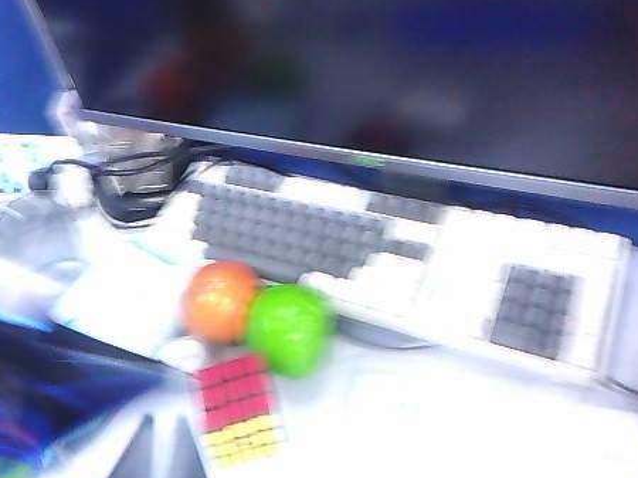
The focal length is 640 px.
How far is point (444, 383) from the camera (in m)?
0.532
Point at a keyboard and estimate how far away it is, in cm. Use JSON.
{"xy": [501, 285], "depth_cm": 54.7}
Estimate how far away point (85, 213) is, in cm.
80.8
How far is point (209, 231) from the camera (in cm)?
68.5
